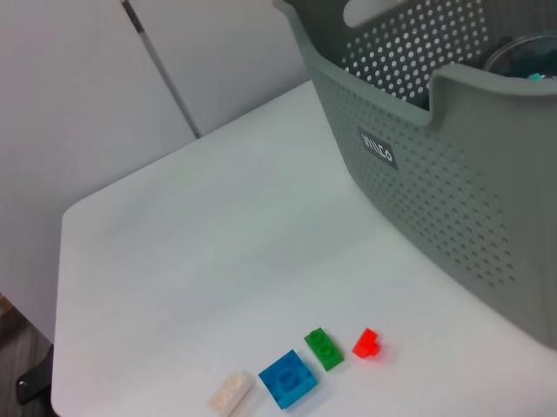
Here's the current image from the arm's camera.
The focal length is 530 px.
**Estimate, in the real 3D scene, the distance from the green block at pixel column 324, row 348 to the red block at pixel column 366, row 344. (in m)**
0.033m.

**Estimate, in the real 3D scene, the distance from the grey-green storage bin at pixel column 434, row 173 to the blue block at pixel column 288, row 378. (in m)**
0.176m.

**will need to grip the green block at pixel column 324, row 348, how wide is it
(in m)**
0.016m.

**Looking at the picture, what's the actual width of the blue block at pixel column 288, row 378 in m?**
0.032m.

